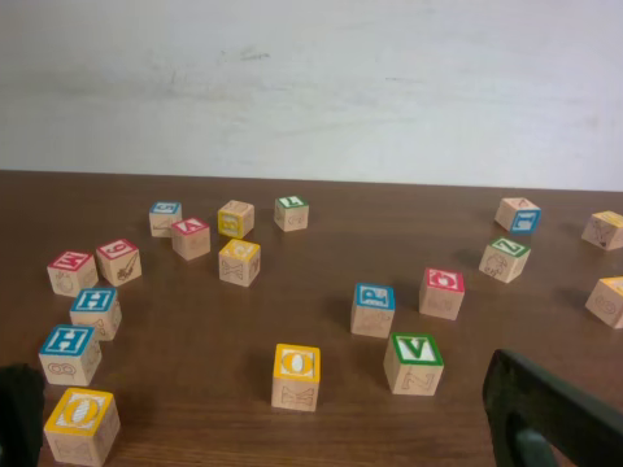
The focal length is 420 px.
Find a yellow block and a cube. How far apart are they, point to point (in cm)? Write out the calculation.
Yellow block: at (85, 404), depth ≈ 25.6 cm
Cube: at (413, 362), depth ≈ 28.8 cm
Difference across the image ≈ 21.3 cm
Depth difference = 28.8 - 25.6 = 3.2 cm
Straight-line distance = sqrt(difference across the image^2 + depth difference^2) = sqrt(21.3^2 + 3.2^2) = 21.5 cm
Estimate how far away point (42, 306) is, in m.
0.39
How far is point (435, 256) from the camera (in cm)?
46.0
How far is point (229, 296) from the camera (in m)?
0.40
